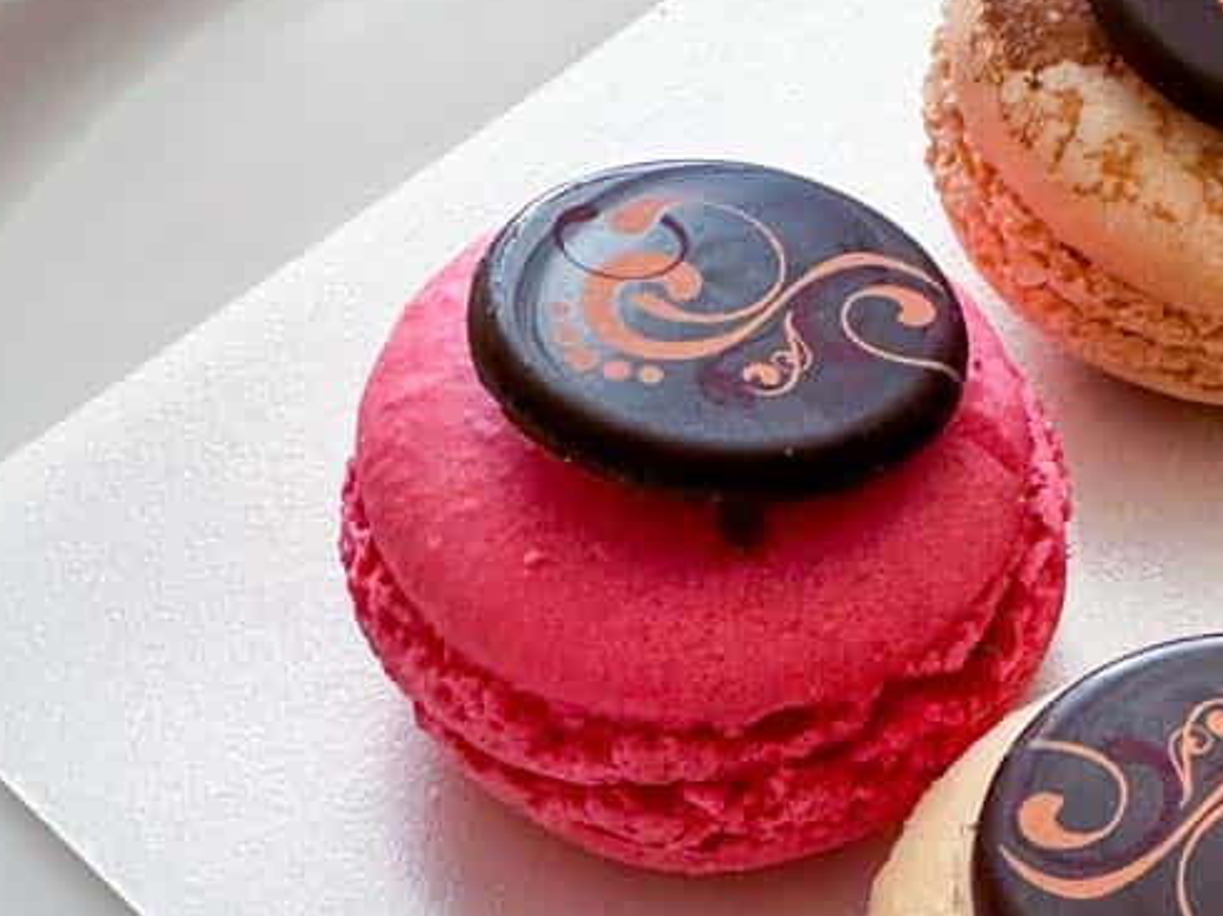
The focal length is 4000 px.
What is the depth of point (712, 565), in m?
0.25
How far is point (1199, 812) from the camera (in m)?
0.24
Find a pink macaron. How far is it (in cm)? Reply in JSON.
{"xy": [702, 515], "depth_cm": 25.4}
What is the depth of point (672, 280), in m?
0.26
